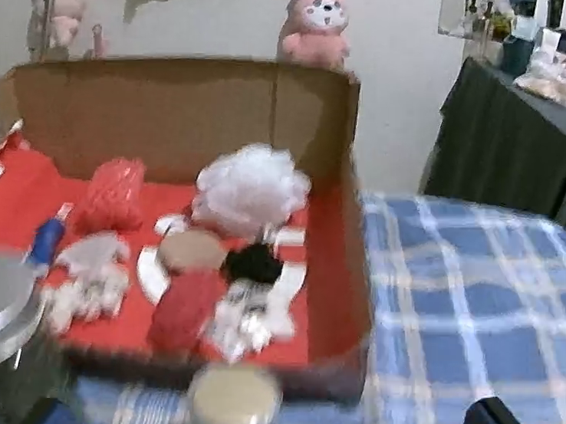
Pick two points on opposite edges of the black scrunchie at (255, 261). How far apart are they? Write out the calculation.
Real span: about 4.4 cm
Edge pixels: (224, 260), (282, 265)
Span in pixels = sqrt((282 - 224)^2 + (265 - 260)^2) = 58 px
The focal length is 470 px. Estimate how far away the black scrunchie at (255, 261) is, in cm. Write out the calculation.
Distance from the camera = focal length * real span / span in pixels = 470 * 4.4 / 58 = 35.7 cm
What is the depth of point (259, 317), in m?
0.319
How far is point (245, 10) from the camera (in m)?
1.156
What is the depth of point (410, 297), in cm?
36.7
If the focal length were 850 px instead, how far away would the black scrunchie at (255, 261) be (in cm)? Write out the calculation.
Distance from the camera = focal length * real span / span in pixels = 850 * 4.4 / 58 = 64.5 cm
